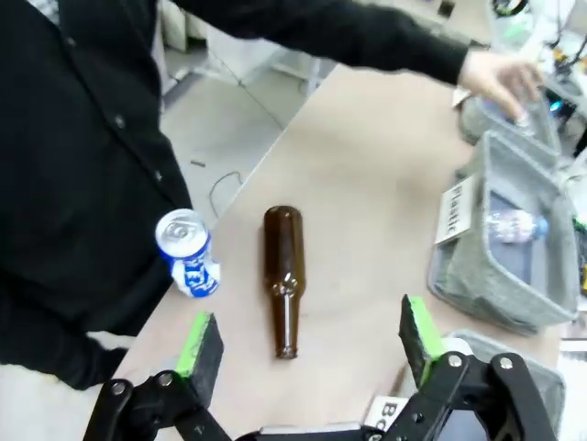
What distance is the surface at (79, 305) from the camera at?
32.2 centimetres

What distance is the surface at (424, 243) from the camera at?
48.3 centimetres

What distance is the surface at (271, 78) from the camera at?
210.4 centimetres

